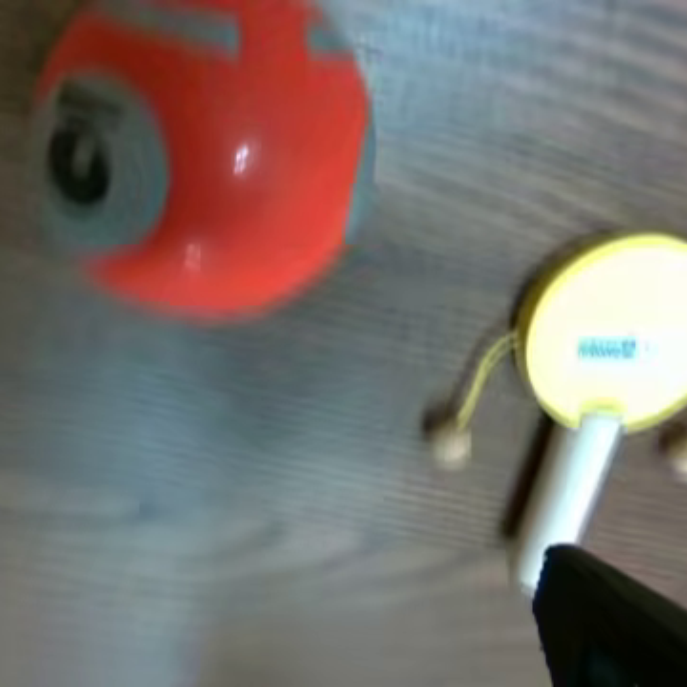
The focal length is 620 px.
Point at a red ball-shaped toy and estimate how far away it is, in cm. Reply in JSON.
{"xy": [205, 96], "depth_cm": 8.1}
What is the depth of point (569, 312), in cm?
14.7
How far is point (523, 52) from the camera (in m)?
0.13
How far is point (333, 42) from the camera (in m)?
0.09
